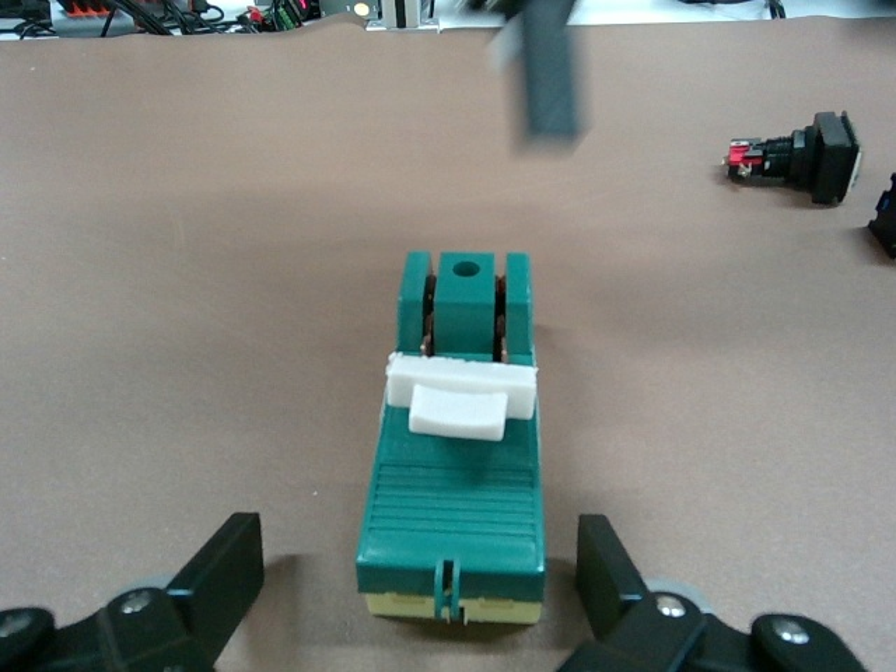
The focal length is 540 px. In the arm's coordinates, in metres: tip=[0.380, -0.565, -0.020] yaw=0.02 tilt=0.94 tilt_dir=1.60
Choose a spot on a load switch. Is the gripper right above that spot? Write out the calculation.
Load switch: at (451, 483)
Going straight down, the gripper lands at: (418, 547)
Error right in the picture ≈ 0.012 m
Error up in the picture ≈ -0.004 m
Picture right, in the arm's axes = (cos(yaw), sin(yaw)) = (cos(0.02), sin(0.02)) = (1.000, 0.020)
Picture up, in the arm's axes = (-sin(yaw), cos(yaw)) = (-0.020, 1.000)
Move = error right · picture right + error up · picture up = 0.012 · (1.000, 0.020) + (-0.004) · (-0.020, 1.000) = (0.012, -0.004) m
New position = tip + move = (0.380, -0.565) + (0.012, -0.004) = (0.392, -0.569) m
Length of the move = √(0.012² + (-0.004)²) = 0.013 m
Lined up (within 0.02 m)? 0.013 < 0.02, so yes
